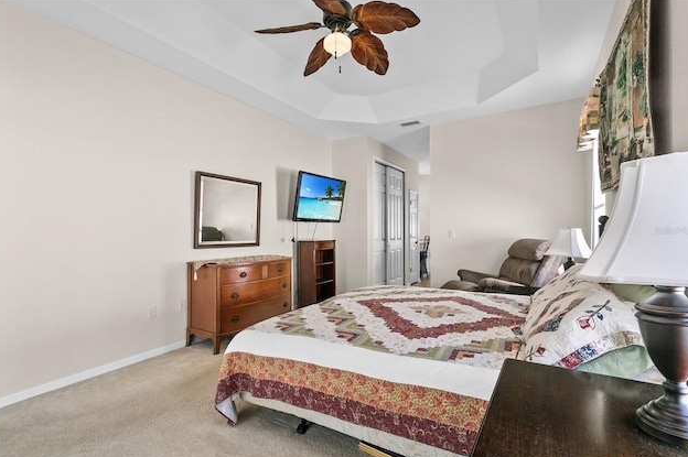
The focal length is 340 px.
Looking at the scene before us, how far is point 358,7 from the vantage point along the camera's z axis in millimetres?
2190

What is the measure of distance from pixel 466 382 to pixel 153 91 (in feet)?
11.4

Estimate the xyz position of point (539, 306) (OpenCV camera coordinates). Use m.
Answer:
(1.00, 0.40, 1.72)

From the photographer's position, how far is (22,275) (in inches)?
91.2

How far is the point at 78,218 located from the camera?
8.57 feet

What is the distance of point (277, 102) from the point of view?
159 inches

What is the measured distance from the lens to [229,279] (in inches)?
128

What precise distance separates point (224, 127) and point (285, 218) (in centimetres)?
148

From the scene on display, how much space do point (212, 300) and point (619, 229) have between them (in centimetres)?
316

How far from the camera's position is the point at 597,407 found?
79cm

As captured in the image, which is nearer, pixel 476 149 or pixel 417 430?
pixel 417 430

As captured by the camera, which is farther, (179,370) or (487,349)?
(179,370)

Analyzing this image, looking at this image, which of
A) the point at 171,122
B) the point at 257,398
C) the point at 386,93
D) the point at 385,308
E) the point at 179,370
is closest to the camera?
the point at 257,398

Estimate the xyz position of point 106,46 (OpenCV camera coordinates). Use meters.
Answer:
(-1.99, -1.52, 2.81)

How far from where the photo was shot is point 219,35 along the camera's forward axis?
3093mm

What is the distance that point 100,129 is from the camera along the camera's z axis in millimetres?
2758

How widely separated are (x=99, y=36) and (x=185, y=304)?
96.5 inches

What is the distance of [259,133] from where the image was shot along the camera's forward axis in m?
4.31

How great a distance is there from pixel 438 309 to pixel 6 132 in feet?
10.2

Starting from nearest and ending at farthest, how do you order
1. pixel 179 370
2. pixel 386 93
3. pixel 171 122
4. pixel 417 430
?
1. pixel 417 430
2. pixel 179 370
3. pixel 171 122
4. pixel 386 93

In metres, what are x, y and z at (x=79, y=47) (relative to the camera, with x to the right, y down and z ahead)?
(-2.09, -1.43, 2.65)

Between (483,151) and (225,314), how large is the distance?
3776 mm

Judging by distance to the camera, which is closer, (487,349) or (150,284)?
(487,349)
